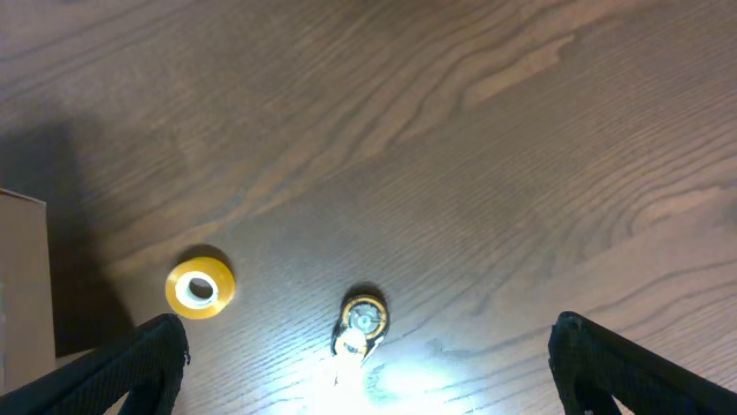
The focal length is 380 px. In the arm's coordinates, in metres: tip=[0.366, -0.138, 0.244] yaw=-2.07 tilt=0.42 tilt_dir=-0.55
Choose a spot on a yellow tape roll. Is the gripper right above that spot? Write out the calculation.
Yellow tape roll: pixel (203, 269)
Going straight down, the gripper lands at: (360, 240)
Offset right in the image: about -0.140 m
Offset up in the image: about -0.025 m
Image right, in the arm's axes = (cos(yaw), sin(yaw)) = (cos(-2.07), sin(-2.07)) = (-0.479, -0.878)
Image up, in the arm's axes = (-sin(yaw), cos(yaw)) = (0.878, -0.479)
Move = offset right * image right + offset up * image up = -0.140 * (-0.479, -0.878) + (-0.025) * (0.878, -0.479) = (0.045, 0.135) m
Goal = tip + move = (0.366, -0.138) + (0.045, 0.135) = (0.411, -0.003) m
Distance to move = sqrt(0.045^2 + 0.135^2) = 0.142 m
Lined up (within 0.02 m)? 0.142 >= 0.02, so no
